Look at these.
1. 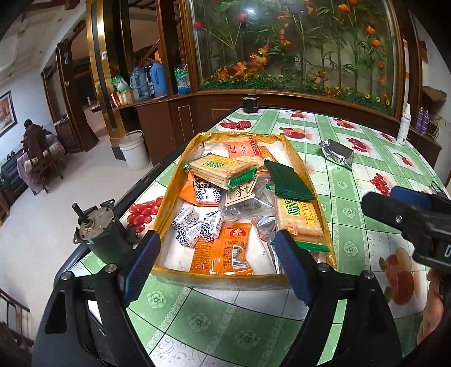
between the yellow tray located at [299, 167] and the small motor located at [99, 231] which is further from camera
yellow tray
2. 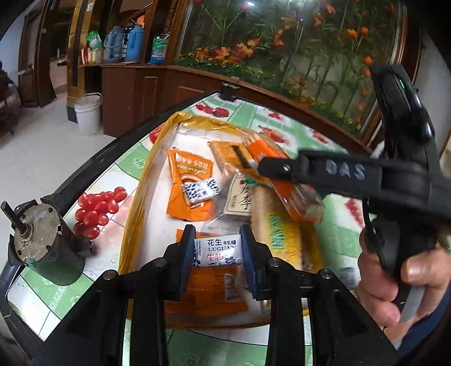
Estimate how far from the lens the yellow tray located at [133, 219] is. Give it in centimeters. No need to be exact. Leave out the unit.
12
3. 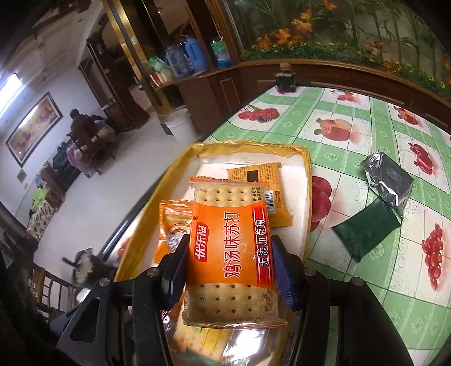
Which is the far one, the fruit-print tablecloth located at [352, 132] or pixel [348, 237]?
fruit-print tablecloth located at [352, 132]
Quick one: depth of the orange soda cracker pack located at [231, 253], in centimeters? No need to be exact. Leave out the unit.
10
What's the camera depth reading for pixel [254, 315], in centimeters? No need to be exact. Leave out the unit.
8
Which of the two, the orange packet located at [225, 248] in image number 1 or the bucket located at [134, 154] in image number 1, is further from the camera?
bucket
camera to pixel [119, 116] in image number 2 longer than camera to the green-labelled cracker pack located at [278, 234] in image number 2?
Yes
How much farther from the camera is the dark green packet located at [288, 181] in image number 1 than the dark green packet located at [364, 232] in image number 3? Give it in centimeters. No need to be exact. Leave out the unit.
6
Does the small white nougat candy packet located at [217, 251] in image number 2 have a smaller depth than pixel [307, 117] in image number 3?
Yes
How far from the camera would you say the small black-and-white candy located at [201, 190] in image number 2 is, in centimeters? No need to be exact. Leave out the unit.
19
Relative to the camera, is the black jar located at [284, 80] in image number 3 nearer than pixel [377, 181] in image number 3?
No
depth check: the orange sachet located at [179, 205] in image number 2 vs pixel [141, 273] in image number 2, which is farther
orange sachet located at [179, 205] in image number 2
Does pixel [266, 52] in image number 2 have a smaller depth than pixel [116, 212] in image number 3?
Yes
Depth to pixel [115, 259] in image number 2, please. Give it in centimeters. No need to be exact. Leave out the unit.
13
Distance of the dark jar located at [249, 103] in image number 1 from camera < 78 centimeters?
Yes
